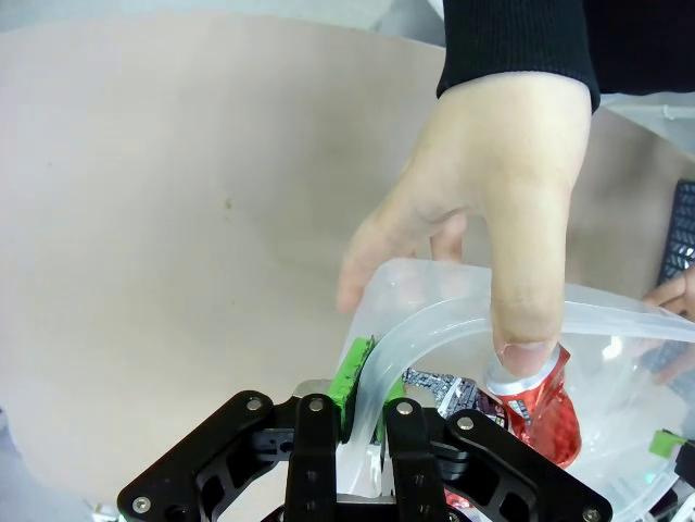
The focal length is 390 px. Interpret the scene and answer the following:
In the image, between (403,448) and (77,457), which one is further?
(77,457)

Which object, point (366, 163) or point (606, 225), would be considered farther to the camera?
point (606, 225)

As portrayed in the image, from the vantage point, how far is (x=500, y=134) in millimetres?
129

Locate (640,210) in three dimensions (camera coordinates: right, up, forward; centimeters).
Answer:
(36.9, 7.1, 39.6)

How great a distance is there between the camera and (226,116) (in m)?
0.314

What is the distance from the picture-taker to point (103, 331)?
13.73 inches

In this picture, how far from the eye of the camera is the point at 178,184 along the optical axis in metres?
0.324

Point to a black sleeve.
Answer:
(520, 37)

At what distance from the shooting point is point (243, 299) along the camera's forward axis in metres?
0.361

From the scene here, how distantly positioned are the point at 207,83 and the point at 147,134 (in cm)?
7.1

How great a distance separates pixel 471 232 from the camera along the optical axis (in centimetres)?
37.5

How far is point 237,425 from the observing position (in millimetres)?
101

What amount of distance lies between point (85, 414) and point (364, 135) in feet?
1.441

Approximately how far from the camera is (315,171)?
0.338 meters

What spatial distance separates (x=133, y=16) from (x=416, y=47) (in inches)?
10.51

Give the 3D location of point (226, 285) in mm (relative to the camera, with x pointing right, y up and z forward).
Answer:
(-113, -17, 355)

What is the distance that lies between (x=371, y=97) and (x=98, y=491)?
0.595 metres

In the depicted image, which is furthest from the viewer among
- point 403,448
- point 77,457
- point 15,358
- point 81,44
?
point 77,457
